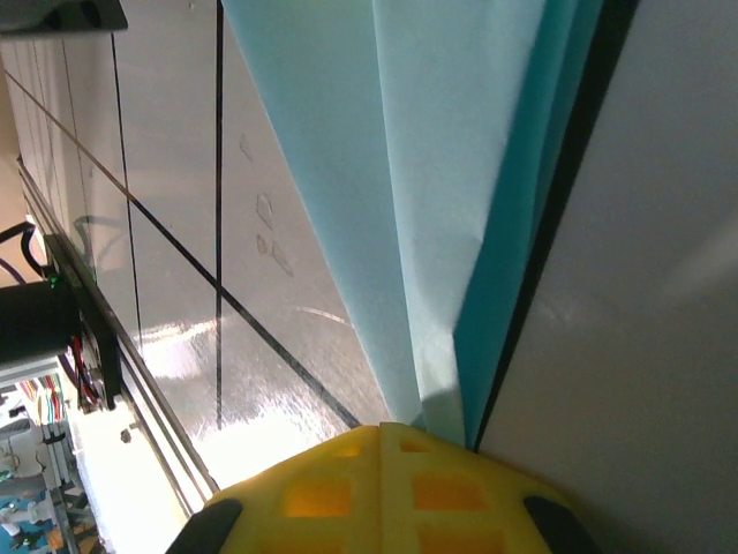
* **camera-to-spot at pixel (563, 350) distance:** 6.3 cm
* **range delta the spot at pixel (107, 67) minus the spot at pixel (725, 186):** 15.1 cm
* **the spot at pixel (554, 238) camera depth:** 6.1 cm
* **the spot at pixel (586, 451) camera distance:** 6.3 cm
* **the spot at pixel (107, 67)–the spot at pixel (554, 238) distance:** 21.3 cm
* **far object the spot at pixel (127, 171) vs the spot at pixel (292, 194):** the spot at pixel (127, 171)
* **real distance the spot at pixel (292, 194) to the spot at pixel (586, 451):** 7.9 cm
